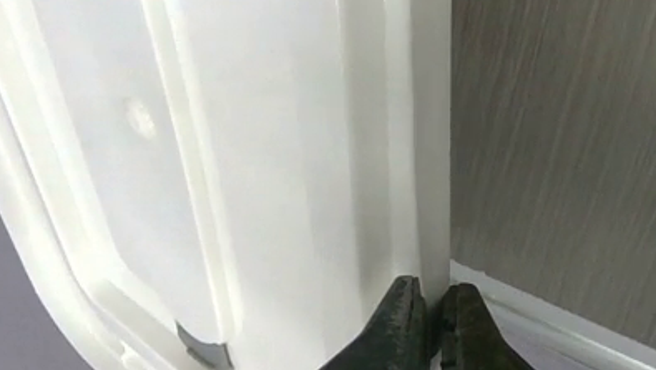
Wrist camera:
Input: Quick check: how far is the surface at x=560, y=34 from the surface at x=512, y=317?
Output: Just about 22.8 cm.
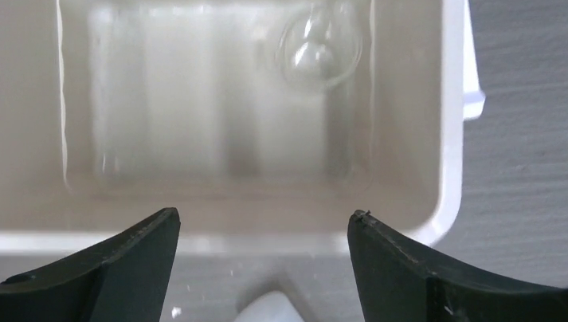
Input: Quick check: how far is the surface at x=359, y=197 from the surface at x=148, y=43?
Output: Just about 23.3 cm.
